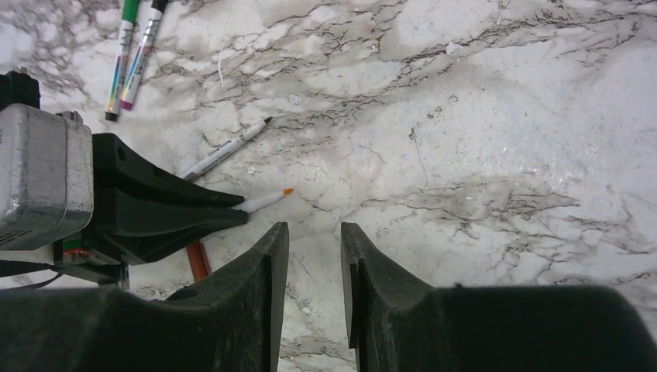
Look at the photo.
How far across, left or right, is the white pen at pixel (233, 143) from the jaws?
Left: 2.8 inches
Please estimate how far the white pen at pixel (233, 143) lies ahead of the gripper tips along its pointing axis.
4.9 inches
